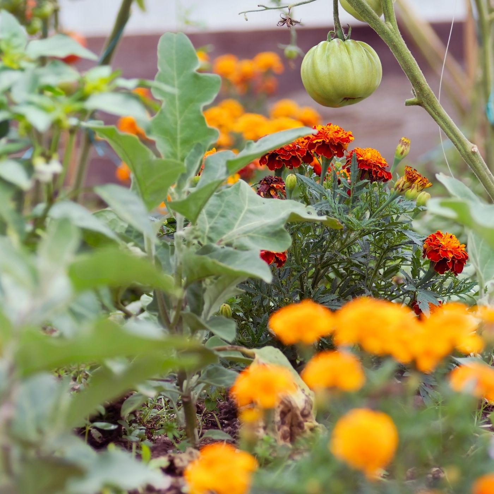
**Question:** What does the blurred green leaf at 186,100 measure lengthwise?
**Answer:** Around 113 millimeters

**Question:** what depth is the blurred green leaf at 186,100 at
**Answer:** Around 807 millimeters

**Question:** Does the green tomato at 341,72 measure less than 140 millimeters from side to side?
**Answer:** Yes

